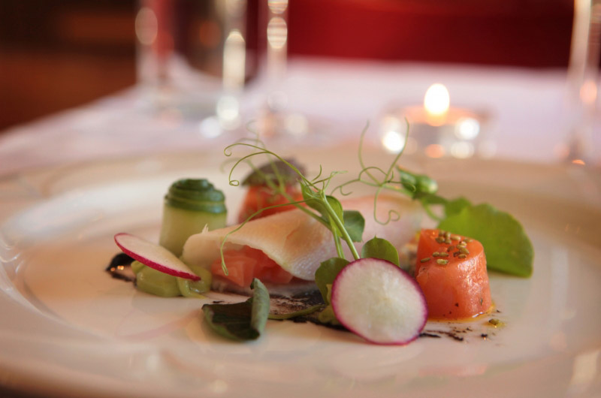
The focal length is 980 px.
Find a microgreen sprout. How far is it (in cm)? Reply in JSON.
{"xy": [309, 202], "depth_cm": 34.4}
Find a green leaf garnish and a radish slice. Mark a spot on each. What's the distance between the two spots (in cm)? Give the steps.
Green leaf garnish: at (494, 237), depth ≈ 36.9 cm
Radish slice: at (379, 302), depth ≈ 30.4 cm
Difference across the image ≈ 5.2 cm
Depth difference = 36.9 - 30.4 = 6.5 cm
Straight-line distance = √(difference across the image² + depth difference²) = √(5.2² + 6.5²) = 8.3 cm
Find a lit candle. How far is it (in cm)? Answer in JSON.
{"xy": [433, 127], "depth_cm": 52.9}
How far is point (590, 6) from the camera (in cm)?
48.7
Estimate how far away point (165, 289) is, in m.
0.327
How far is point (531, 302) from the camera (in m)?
0.338
